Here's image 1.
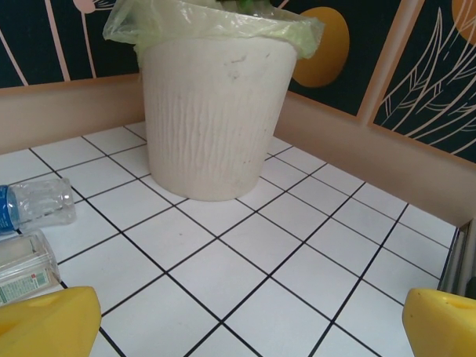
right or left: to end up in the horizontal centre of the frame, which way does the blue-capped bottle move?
Right.
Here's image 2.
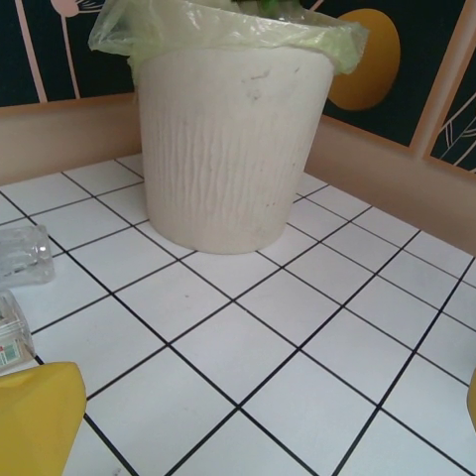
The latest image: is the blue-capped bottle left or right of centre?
Left.
